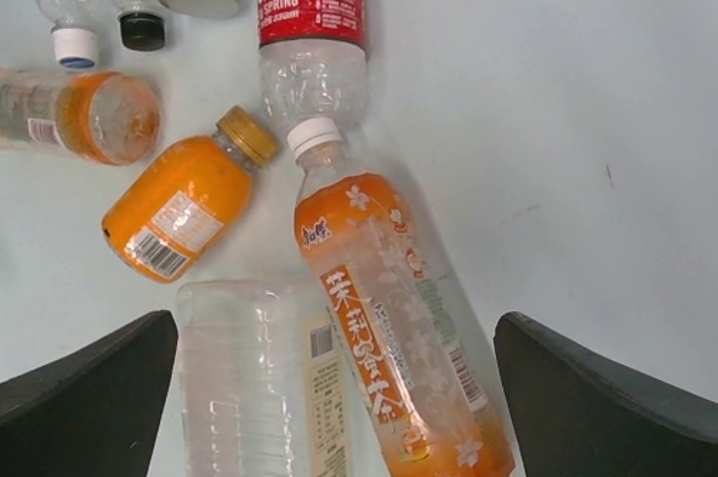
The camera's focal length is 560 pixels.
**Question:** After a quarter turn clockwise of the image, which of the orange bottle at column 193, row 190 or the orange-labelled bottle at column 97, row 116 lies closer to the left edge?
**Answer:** The orange bottle

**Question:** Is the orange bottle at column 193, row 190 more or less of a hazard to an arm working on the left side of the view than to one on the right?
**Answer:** More

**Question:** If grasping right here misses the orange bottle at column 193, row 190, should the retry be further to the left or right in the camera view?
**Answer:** Left

